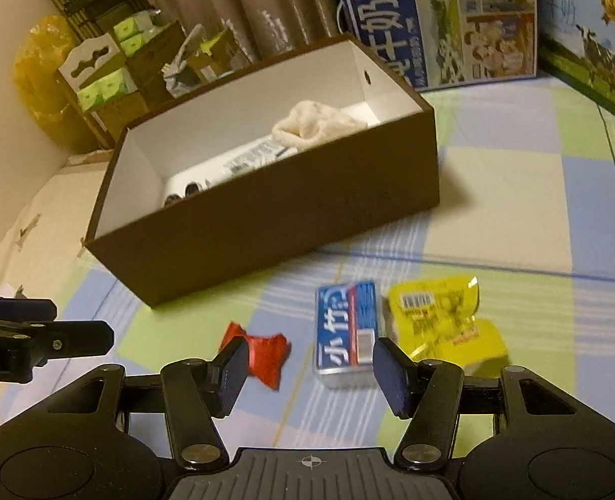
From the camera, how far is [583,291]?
26.4 cm

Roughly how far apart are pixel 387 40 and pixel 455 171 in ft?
0.70

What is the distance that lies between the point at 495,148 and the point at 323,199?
235 mm

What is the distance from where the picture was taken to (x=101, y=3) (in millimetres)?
1399

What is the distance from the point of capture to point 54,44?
45.32 inches

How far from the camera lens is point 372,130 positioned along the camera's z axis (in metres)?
0.29

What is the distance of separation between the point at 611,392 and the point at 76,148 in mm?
1990

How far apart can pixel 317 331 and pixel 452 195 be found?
208 mm

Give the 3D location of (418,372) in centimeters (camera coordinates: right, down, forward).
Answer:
(3.1, 3.4, 9.7)

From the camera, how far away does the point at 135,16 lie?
3.953ft

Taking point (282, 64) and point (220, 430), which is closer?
point (220, 430)

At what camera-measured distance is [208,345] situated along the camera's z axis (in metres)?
0.35

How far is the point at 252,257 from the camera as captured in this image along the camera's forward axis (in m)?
0.37

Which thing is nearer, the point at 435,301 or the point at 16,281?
the point at 435,301

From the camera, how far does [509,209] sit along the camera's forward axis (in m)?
0.34

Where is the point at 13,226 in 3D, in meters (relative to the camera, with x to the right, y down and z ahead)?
(-1.387, -0.118, 1.370)

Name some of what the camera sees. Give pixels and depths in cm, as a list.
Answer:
- blue tissue pack (348, 335): 28.0 cm
- milk cartons (438, 9): 40.1 cm

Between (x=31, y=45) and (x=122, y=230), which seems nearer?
(x=122, y=230)
